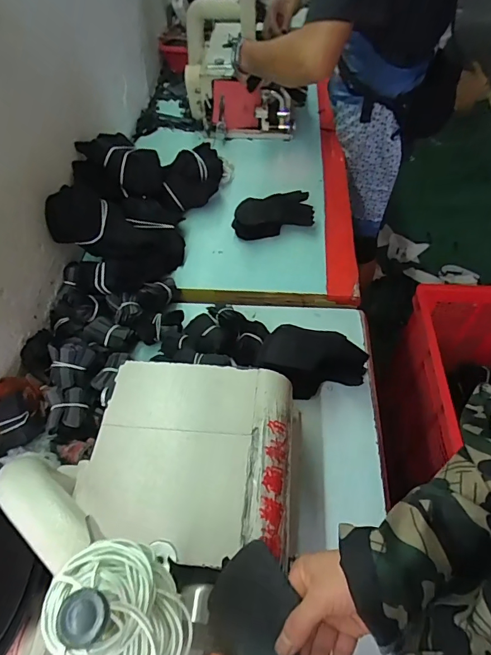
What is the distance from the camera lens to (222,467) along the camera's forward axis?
0.453 meters

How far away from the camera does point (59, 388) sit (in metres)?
0.612

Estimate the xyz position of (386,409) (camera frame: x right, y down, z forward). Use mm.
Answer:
(393, 229, 1170)

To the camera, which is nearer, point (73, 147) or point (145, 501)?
point (145, 501)

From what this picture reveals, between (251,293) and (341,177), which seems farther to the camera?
(341,177)

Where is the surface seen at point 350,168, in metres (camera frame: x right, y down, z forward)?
(0.265, -0.402, 1.059)

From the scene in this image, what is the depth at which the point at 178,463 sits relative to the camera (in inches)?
17.96

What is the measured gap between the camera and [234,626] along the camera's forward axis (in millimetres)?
363

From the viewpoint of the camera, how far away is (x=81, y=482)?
1.457 feet

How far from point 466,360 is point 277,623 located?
1207 mm

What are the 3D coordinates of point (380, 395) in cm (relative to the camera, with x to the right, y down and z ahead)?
(38.2, 19.2, 118.7)

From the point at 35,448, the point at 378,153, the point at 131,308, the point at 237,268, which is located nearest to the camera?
the point at 35,448

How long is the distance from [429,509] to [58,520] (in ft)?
0.961

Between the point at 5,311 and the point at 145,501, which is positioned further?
the point at 5,311

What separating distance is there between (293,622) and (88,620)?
0.724 ft

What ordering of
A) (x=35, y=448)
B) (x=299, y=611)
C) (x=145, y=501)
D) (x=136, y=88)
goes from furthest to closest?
(x=136, y=88), (x=35, y=448), (x=145, y=501), (x=299, y=611)

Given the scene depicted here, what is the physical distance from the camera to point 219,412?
1.606 feet

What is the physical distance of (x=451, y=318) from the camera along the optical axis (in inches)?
46.42

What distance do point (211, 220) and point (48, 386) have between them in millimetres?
457

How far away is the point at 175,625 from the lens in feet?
0.711

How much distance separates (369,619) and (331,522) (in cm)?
22.8

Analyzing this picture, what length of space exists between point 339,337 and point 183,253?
1.222ft

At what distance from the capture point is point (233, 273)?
86.6 cm
